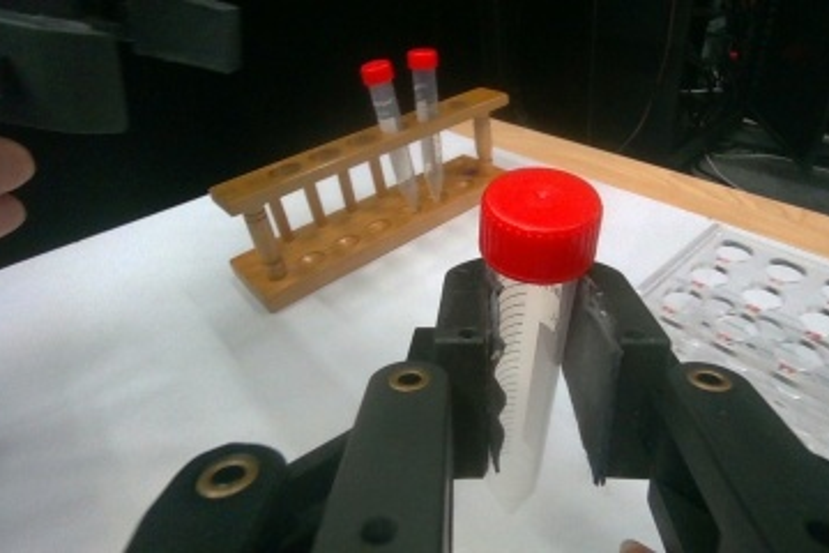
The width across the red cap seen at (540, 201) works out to 1.7 cm.
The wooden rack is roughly 8.9 cm across.
